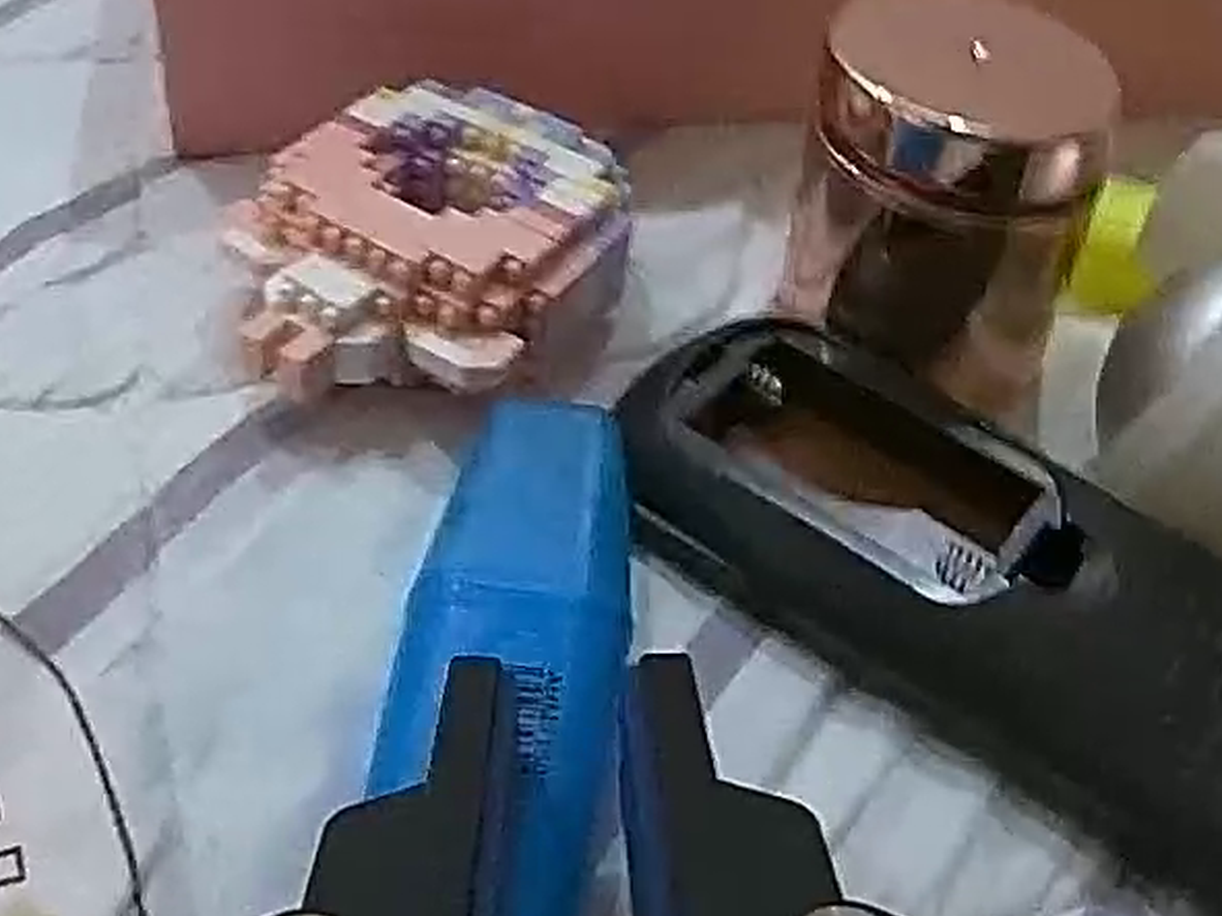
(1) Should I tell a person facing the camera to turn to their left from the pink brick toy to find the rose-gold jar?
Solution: Yes.
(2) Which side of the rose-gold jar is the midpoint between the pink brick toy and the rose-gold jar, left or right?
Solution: Left.
